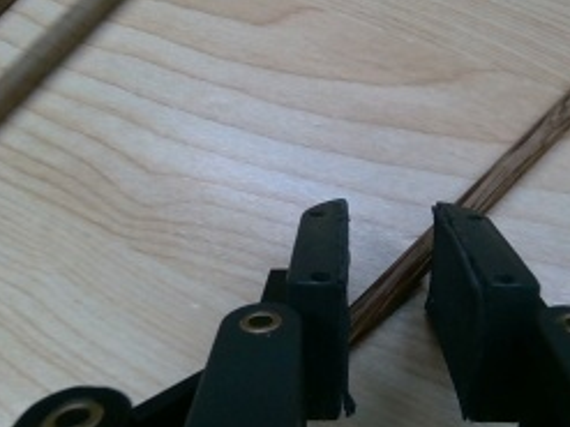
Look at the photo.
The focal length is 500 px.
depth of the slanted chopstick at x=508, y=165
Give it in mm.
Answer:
121 mm.
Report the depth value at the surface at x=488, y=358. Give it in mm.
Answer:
70 mm.
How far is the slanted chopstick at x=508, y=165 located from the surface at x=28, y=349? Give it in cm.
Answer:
11.8 cm.
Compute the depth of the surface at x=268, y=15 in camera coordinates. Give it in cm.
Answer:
14.9 cm.
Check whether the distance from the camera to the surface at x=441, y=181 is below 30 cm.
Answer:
Yes.
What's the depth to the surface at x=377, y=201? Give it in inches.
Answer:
4.7 in.
